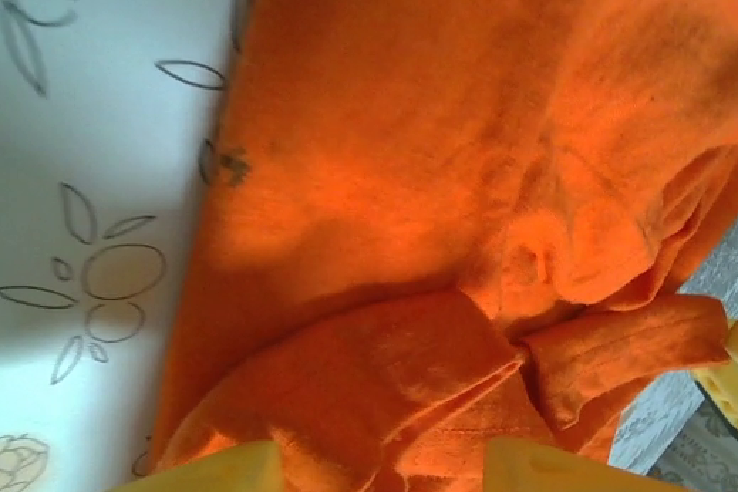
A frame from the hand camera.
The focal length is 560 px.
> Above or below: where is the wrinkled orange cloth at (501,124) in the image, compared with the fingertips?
The wrinkled orange cloth at (501,124) appears above the fingertips in the image.
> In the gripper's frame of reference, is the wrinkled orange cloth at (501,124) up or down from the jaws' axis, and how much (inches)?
The TCP, moving up or down in the end effector's frame to center on the wrinkled orange cloth at (501,124), needs to go 1.8 in up.
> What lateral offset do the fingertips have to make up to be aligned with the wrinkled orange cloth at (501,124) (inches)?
Roughly 1.0 in right for the wrinkled orange cloth at (501,124).
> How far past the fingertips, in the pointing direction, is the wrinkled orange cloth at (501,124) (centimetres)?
4.6 cm from the fingertips.
